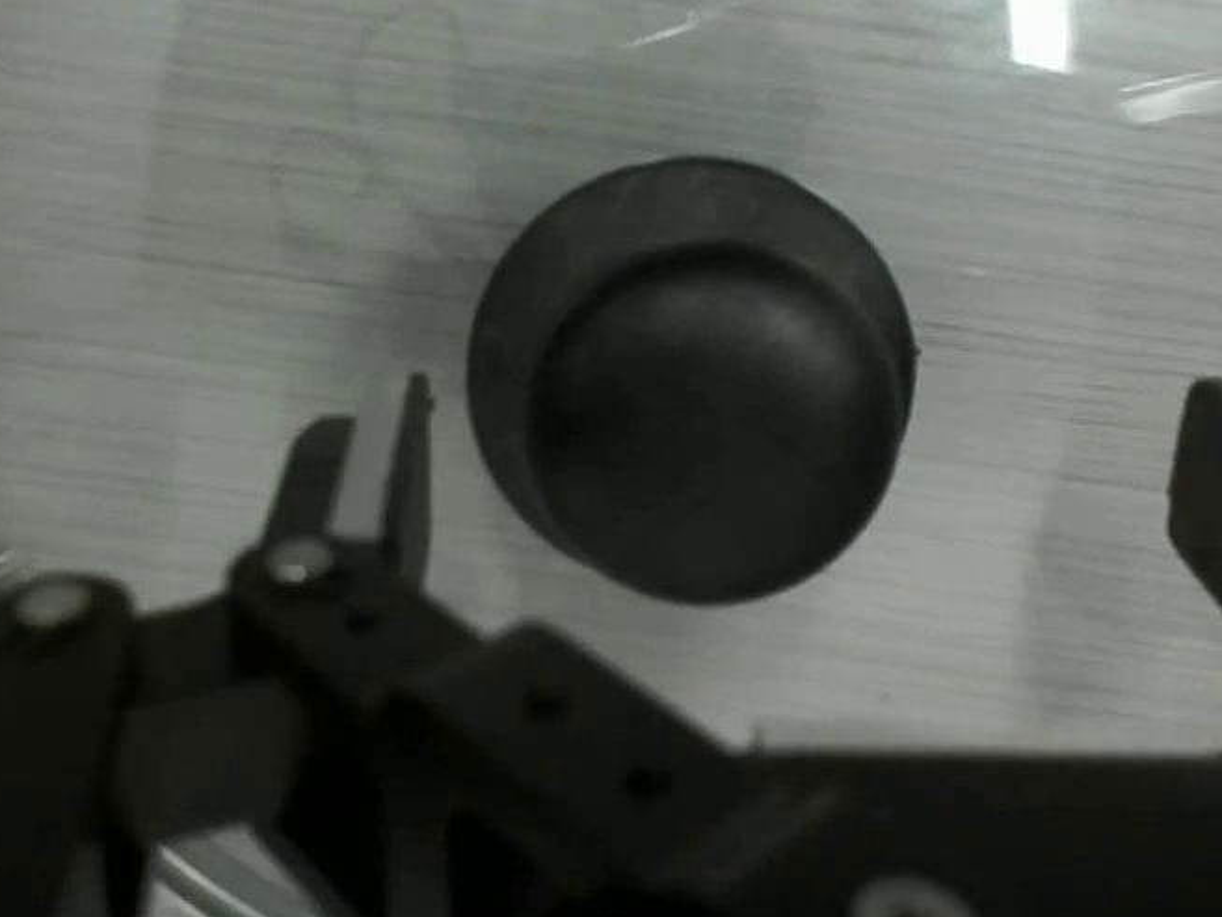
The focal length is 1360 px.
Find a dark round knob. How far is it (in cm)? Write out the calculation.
Location: (690, 330)
Endpoints: (479, 315), (900, 438)
Size in the image = √((900 - 479)² + (438 - 315)²) = 439 px
True size ≈ 5.6 cm
Depth = focal length · true size / size in the image = 1360 · 5.6 / 439 = 17.3 cm
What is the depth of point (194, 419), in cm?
22.4
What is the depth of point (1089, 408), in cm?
22.2
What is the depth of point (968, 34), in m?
0.210
